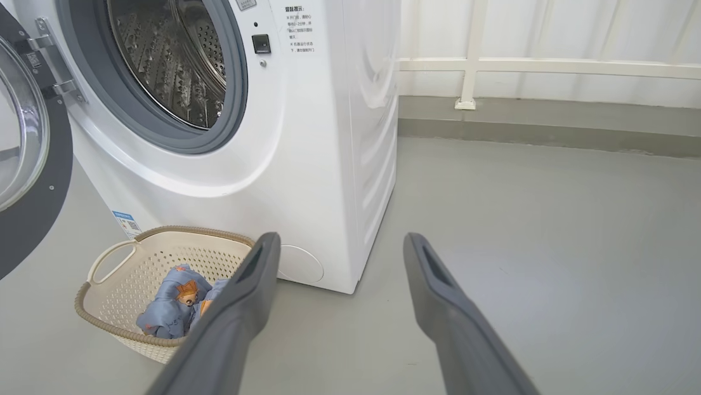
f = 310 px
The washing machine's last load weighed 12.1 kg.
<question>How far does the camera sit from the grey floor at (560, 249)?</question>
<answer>Approximately 26.8 in.</answer>
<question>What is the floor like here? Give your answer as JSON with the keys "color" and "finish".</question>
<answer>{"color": "grey", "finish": "smooth and slightly shiny"}</answer>
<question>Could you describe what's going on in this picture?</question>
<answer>A white front-loading washing machine stands with its round door wide open, and a beige laundry basket holding some blue fabric sits in front of it. Two dark grey gripper fingers reach in from the bottom of the view. Behind, a white railing runs along a low ledge.</answer>
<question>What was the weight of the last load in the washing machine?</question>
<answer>12.1 kg</answer>
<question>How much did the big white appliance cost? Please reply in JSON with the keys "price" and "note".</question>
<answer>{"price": null, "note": "The photo doesn't show what it cost, so I can't tell."}</answer>
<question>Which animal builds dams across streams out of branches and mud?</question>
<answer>Beavers build dams out of branches and mud.</answer>
